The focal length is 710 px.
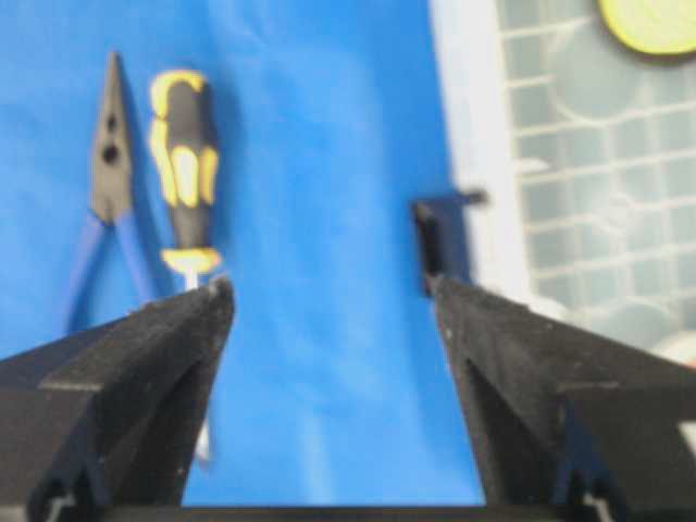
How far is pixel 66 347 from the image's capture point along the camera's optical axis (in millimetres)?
106

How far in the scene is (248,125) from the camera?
1.078 feet

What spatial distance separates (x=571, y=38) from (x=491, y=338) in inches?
11.00

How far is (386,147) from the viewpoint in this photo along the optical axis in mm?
336

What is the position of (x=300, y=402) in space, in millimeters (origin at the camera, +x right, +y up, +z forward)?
(-21, -64, 341)

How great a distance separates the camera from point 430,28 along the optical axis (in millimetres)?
335

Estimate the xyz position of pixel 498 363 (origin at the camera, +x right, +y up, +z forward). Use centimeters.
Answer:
(2.5, -1.5, 11.2)

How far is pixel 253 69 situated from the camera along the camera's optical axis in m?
0.326

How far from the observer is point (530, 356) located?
102 millimetres

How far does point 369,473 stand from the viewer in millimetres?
346

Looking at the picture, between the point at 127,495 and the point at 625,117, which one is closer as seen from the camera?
the point at 127,495

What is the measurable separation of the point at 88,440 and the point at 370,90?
0.273 metres

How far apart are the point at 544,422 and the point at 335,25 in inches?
10.71

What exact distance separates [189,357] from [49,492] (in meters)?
0.048

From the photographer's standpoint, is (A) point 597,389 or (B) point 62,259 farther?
(B) point 62,259

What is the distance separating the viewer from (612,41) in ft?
1.152

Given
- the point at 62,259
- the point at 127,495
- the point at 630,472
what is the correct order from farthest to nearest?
1. the point at 62,259
2. the point at 127,495
3. the point at 630,472

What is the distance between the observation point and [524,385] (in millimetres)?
101

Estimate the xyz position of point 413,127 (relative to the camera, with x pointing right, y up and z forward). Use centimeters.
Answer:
(3.3, 6.8, 33.6)

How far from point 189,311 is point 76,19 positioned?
240 millimetres

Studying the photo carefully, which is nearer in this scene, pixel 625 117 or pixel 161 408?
pixel 161 408

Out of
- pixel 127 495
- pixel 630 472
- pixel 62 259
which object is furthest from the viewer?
pixel 62 259

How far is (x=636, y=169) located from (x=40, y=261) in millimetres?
292
